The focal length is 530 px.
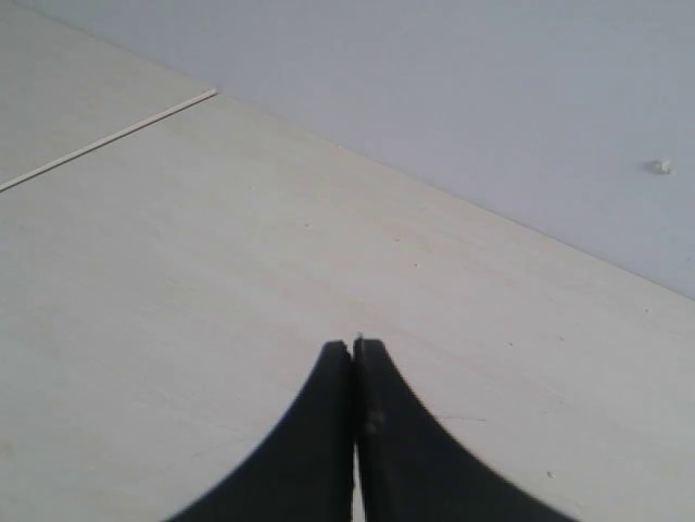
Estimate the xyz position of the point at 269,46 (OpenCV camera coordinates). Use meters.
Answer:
(-0.088, -0.221, 0.624)

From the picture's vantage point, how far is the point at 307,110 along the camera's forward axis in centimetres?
65.4

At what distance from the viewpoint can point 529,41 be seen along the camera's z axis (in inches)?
20.89

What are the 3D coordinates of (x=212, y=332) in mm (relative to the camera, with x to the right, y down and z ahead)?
(-91, 65, 365)

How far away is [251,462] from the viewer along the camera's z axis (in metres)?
0.071

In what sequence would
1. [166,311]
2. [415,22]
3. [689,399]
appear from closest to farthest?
[166,311], [689,399], [415,22]

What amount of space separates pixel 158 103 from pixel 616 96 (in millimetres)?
488

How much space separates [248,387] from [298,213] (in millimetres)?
215

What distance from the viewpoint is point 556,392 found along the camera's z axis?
425mm

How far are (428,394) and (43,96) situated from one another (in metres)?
0.473

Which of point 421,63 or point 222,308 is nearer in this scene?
point 222,308

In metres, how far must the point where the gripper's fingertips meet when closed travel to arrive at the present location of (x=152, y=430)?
0.220

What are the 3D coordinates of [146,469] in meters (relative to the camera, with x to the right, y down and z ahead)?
(-0.103, 0.120, 0.278)

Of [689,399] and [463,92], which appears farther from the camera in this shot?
[463,92]

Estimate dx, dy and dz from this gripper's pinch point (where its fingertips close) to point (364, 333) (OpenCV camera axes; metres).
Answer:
(0.013, 0.042, 0.291)

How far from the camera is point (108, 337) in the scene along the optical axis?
0.336m

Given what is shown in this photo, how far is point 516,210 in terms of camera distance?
636 mm

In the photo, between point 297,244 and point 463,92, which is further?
point 463,92

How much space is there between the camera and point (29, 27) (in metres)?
0.668

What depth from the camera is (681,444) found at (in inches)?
16.59

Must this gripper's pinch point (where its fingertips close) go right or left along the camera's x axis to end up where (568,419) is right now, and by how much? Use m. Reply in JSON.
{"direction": "right", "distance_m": 0.165}

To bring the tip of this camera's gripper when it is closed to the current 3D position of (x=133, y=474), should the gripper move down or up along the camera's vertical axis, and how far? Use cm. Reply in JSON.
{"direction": "down", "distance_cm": 8.9}

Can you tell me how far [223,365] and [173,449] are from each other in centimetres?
6.4

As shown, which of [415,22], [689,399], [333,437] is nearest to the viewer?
[333,437]

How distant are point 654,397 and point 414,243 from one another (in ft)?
0.809

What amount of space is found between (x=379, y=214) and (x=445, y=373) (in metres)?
0.209

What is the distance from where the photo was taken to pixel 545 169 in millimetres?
597
